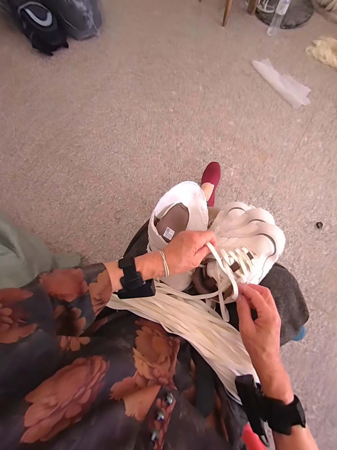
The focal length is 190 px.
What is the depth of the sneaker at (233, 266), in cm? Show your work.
Edges: (268, 212), (200, 293)
Physical size across the view ≈ 24.1 cm
Size in the image = √((268 - 200)² + (293 - 212)²) = 106 px
Distance = focal length × physical size / size in the image = 190 × 24.1 / 106 = 43.2 cm
